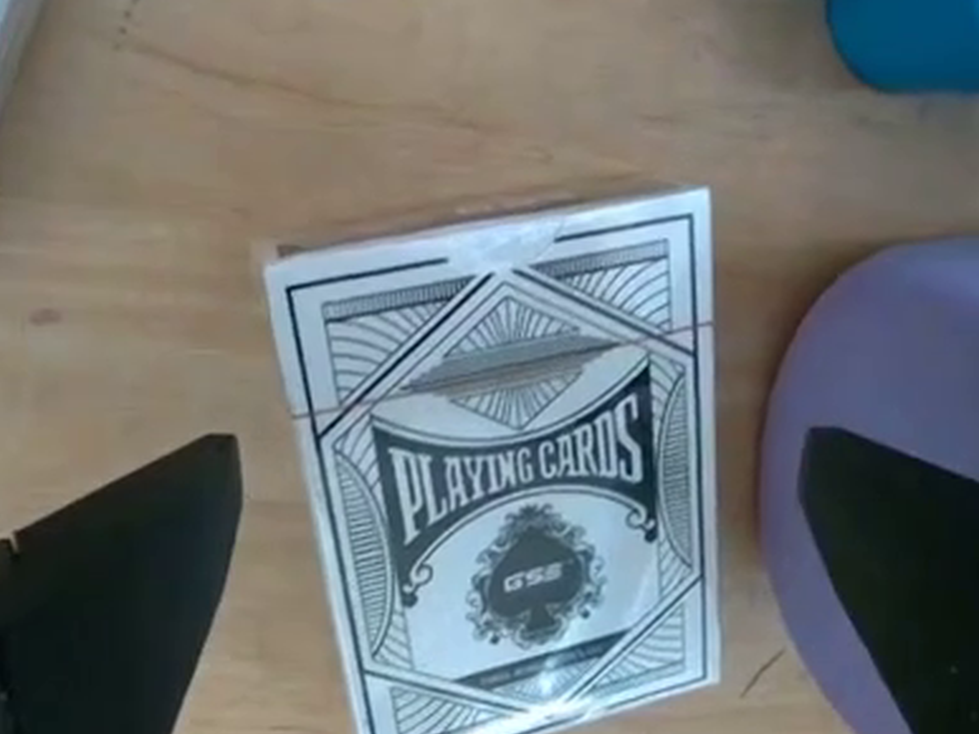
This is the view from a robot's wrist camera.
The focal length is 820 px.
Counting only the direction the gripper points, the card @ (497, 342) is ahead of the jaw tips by 0.6in.
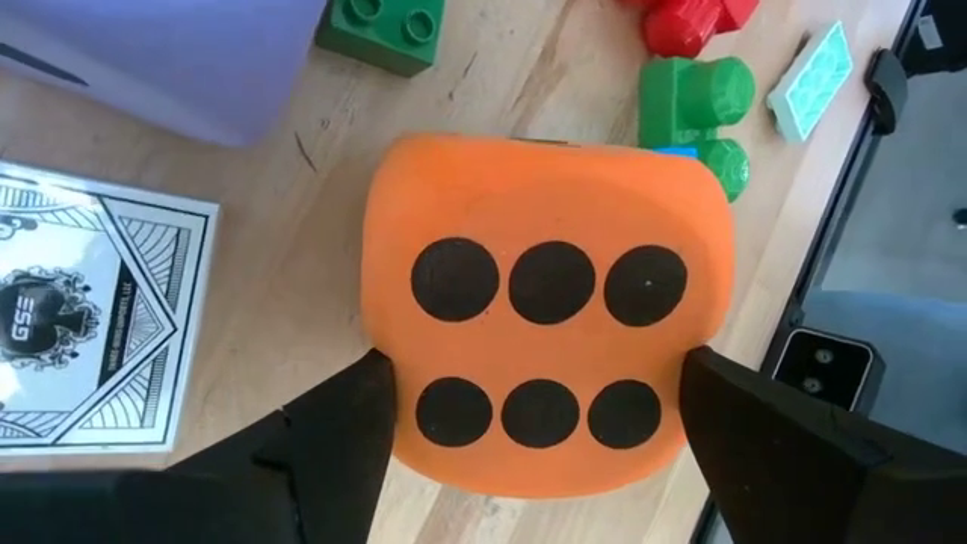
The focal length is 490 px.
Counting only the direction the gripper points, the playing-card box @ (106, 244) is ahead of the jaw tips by 0.4in.
